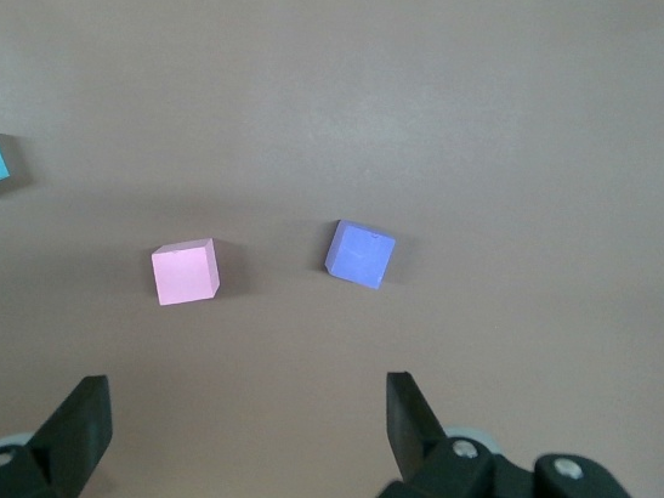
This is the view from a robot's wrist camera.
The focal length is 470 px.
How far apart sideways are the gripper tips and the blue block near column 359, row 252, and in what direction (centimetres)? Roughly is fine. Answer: right: 10 centimetres
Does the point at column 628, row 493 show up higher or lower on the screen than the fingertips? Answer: lower
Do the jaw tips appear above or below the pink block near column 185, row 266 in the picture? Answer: below
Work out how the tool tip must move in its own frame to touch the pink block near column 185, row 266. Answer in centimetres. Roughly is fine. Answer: left: 9 centimetres, down: 5 centimetres and forward: 36 centimetres
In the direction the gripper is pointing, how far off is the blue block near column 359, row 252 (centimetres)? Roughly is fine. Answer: 35 centimetres
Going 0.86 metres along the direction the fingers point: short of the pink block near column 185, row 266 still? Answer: no
